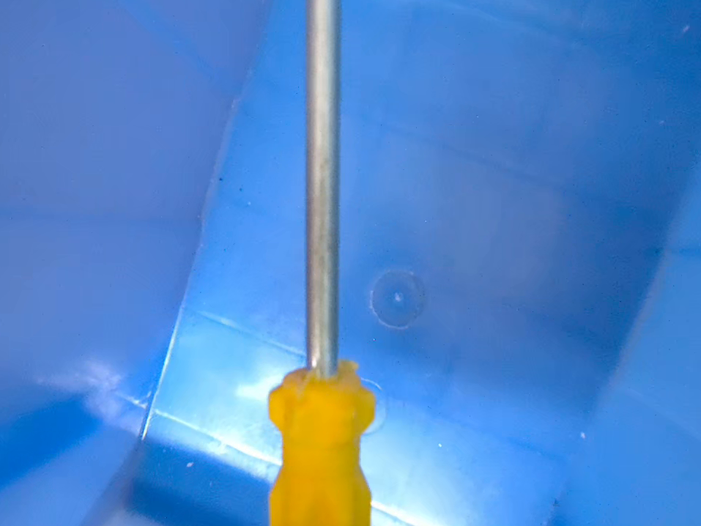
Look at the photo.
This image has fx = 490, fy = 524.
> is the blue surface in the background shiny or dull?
shiny, with bright glare
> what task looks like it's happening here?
it looks like a tool is being picked from or placed into a container, though it's not clear which.
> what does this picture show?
a screwdriver with a yellow handle and a metal shaft, seen up close in front of the inside of a blue plastic bin.
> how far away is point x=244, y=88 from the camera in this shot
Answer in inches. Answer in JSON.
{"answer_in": 5.7}
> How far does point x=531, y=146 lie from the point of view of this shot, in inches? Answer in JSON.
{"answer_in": 5.5}
